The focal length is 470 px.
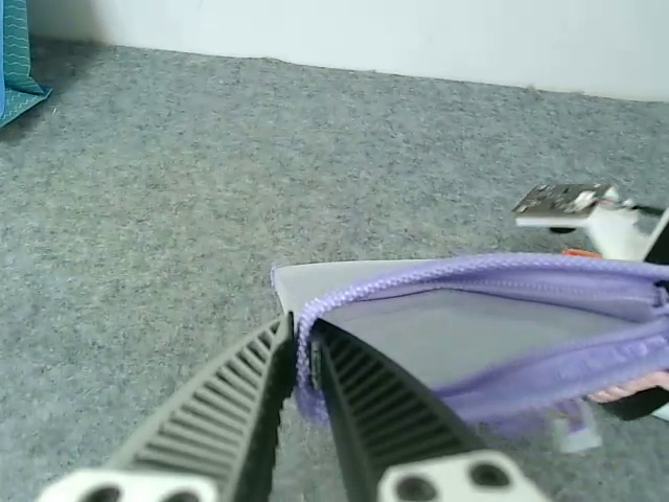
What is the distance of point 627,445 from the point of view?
27.7cm

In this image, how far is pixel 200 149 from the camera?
0.404m

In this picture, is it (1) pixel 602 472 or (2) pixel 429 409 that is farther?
(1) pixel 602 472

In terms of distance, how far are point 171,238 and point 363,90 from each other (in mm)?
246

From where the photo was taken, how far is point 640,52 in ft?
1.498

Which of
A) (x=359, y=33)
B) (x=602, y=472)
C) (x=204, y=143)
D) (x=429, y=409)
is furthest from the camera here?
(x=359, y=33)

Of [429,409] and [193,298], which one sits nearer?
[429,409]

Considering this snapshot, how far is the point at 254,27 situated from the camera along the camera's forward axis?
466 millimetres

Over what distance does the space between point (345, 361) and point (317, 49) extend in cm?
43.3

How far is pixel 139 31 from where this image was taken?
47.7 centimetres

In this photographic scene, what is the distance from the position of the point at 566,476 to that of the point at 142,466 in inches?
10.32

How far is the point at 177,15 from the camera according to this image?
462 millimetres

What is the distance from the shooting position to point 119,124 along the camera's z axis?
41.5 centimetres

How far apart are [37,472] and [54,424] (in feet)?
0.083

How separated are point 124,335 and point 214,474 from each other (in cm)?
24.7

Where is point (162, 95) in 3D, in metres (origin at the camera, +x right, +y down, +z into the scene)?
(-0.159, -0.145, 0.443)

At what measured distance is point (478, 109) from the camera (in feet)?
1.525

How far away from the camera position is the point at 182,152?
0.400m

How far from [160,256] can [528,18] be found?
391mm

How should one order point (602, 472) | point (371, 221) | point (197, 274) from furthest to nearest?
point (371, 221) → point (197, 274) → point (602, 472)

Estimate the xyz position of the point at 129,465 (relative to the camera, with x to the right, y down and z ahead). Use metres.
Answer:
(-0.033, 0.035, 0.078)

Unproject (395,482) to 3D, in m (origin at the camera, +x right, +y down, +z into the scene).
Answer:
(0.010, 0.035, 0.072)

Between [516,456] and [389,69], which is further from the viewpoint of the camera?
[389,69]
